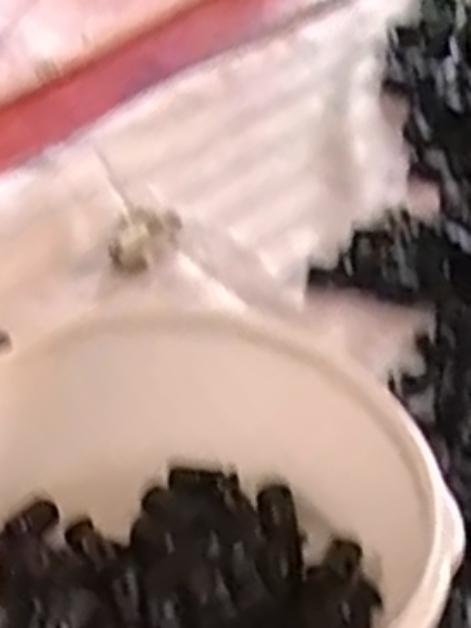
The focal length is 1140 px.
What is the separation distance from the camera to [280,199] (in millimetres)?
574

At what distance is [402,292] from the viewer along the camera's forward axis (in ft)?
1.71

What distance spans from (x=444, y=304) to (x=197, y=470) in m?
0.15

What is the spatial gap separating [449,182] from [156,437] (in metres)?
0.24

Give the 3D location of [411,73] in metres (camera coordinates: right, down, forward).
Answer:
(0.095, -0.129, 0.649)

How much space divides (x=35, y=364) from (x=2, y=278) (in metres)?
0.13

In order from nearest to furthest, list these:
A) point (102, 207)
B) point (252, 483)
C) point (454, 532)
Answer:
1. point (454, 532)
2. point (252, 483)
3. point (102, 207)

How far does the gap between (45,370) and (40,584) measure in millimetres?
72

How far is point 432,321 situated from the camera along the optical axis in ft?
1.66

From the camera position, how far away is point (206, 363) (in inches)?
16.10

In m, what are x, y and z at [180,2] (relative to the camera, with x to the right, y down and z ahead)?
(-0.034, -0.185, 0.706)

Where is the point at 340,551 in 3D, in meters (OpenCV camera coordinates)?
(0.037, 0.083, 0.396)

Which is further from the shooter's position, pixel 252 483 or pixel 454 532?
pixel 252 483

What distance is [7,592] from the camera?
38.2 cm

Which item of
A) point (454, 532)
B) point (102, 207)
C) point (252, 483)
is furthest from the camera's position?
point (102, 207)

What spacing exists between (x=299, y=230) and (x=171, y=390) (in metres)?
0.17

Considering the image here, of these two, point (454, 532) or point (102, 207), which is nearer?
point (454, 532)

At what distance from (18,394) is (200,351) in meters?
0.07

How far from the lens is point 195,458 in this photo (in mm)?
422

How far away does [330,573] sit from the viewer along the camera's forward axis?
1.271 feet

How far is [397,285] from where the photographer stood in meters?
0.52

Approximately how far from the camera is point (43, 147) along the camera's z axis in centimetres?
58.3
